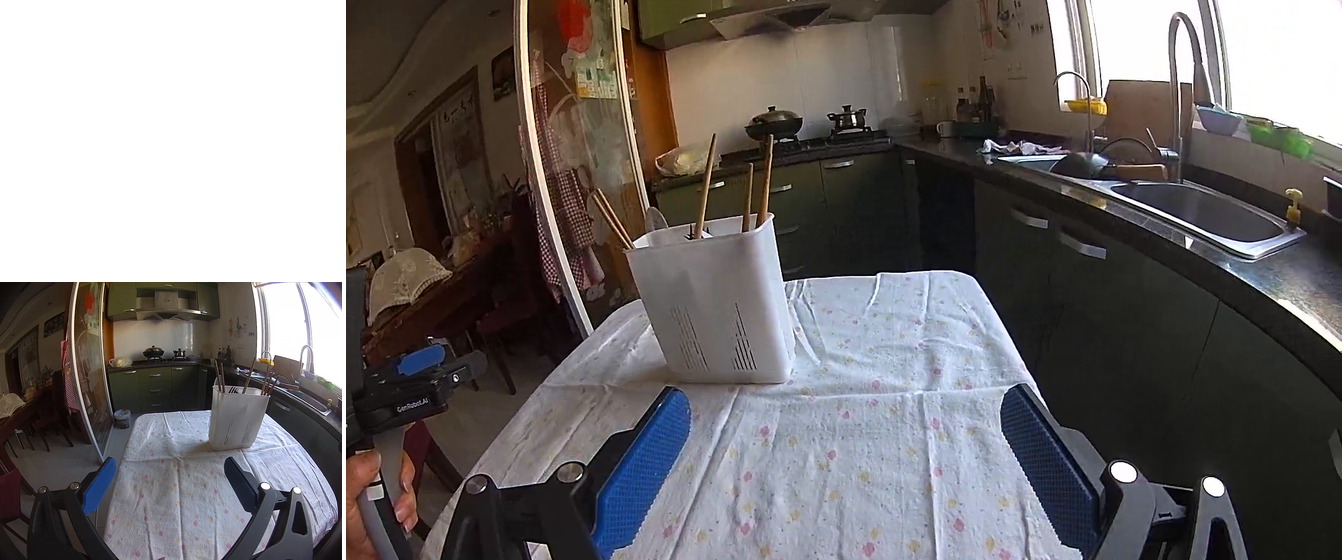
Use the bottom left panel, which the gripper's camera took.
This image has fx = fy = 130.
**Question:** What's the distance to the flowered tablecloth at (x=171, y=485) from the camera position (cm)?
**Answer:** 24.2

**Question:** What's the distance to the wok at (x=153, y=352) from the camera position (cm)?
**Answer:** 169.0

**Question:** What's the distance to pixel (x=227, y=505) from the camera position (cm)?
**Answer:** 19.1

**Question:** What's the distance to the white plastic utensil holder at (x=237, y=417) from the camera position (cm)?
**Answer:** 27.0

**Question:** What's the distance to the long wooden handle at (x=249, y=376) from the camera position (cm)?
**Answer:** 25.5

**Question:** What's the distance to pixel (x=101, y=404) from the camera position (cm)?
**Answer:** 135.0

